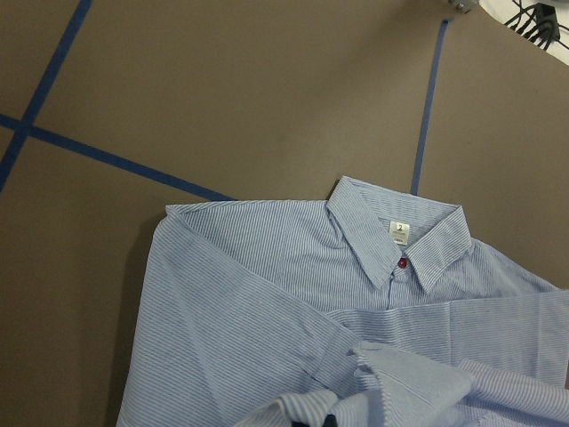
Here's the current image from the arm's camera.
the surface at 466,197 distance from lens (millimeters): 523
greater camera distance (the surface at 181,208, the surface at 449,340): surface at 449,340
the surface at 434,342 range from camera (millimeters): 462
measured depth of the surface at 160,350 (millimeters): 343
